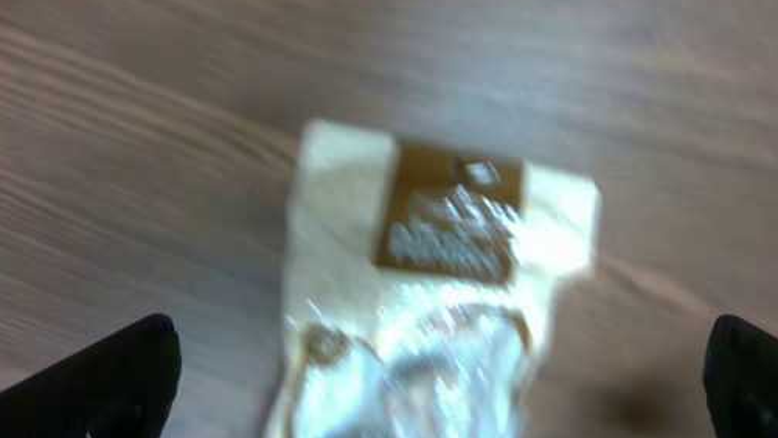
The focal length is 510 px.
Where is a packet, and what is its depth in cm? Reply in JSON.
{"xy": [441, 235], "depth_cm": 26.2}
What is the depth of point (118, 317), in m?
0.256
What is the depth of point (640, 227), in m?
0.281
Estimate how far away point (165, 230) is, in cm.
25.3
